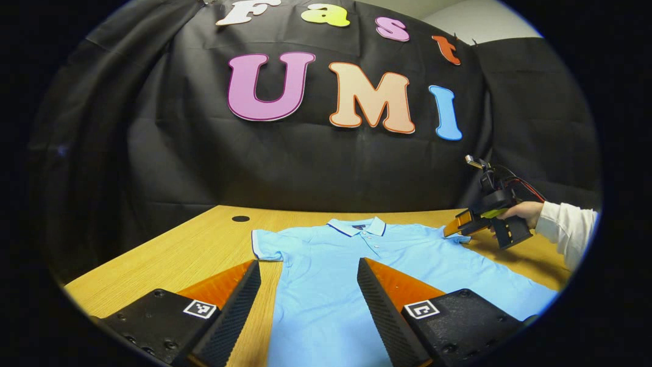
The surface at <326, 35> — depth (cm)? 56.5 cm
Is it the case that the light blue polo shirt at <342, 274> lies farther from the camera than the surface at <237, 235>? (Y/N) N
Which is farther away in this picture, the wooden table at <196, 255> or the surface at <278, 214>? The surface at <278, 214>
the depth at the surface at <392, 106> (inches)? 25.2 in
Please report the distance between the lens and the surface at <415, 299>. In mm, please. 79 mm
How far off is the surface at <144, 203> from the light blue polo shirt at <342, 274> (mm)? 850 mm
